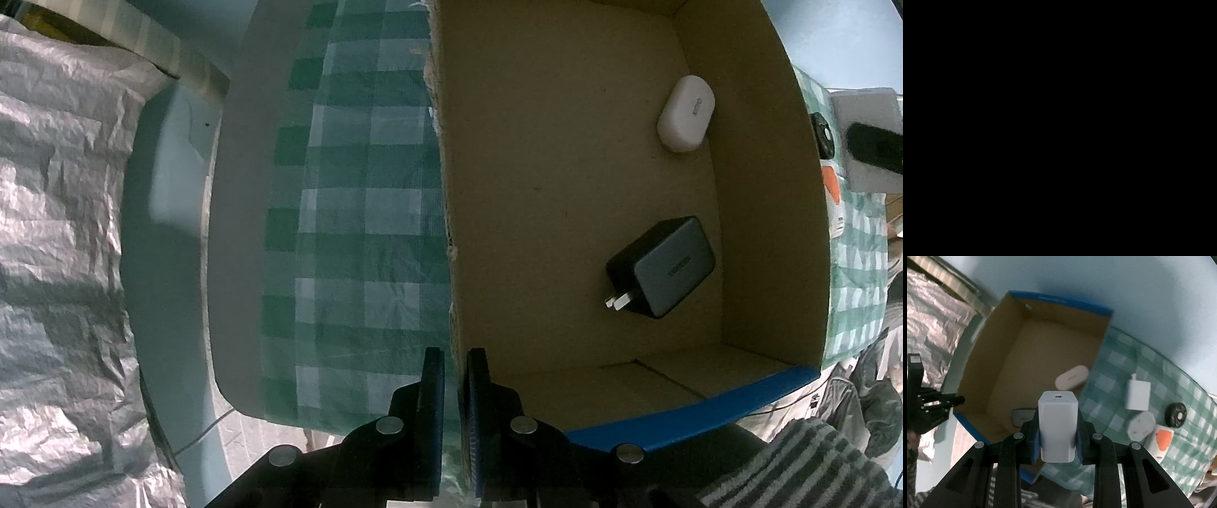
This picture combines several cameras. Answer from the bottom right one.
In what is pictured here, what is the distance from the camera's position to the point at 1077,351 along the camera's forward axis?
289 mm

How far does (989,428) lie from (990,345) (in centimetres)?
19.1

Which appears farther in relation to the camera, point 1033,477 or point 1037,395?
point 1037,395

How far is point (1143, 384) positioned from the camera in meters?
0.226

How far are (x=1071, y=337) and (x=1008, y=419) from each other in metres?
0.255

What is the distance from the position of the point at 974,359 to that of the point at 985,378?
0.214 feet

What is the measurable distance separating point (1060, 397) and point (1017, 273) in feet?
1.054

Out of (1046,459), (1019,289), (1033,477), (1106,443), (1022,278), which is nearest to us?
(1106,443)

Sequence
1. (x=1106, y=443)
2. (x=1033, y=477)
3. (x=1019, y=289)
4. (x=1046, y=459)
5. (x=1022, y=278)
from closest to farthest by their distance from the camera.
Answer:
(x=1106, y=443)
(x=1046, y=459)
(x=1033, y=477)
(x=1022, y=278)
(x=1019, y=289)

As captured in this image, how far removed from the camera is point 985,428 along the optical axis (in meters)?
0.243

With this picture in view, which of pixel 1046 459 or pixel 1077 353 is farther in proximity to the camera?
pixel 1077 353

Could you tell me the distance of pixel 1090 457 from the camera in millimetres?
65

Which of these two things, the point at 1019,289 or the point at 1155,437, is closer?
the point at 1155,437

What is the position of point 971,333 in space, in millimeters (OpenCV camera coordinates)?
(-480, -254, 534)

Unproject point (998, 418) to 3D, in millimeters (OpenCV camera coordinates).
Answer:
(-167, 97, 307)

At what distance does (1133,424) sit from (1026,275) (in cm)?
41.1

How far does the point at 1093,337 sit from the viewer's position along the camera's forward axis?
0.937 feet

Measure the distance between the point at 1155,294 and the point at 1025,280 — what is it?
0.291 metres

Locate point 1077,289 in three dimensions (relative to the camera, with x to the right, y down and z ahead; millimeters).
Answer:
(32, -188, 215)

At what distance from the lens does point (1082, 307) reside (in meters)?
0.196

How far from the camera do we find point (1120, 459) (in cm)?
6.4

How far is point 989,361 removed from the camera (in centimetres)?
27.4

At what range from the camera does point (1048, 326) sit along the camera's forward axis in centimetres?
31.2
